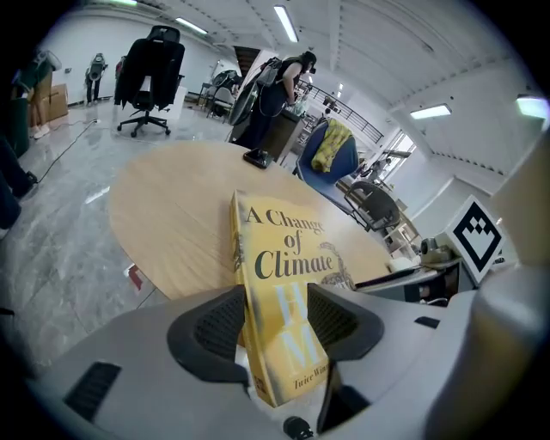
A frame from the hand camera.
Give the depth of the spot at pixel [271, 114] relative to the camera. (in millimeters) It's 1034 millimeters away.
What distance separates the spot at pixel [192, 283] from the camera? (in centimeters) Estimated at 10.5 centimeters.
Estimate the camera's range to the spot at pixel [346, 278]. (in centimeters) It's roughly 14.1 centimeters from the lens.
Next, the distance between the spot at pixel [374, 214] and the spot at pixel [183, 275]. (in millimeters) ~1453 millimeters
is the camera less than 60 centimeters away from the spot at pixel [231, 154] yes
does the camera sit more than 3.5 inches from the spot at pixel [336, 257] yes
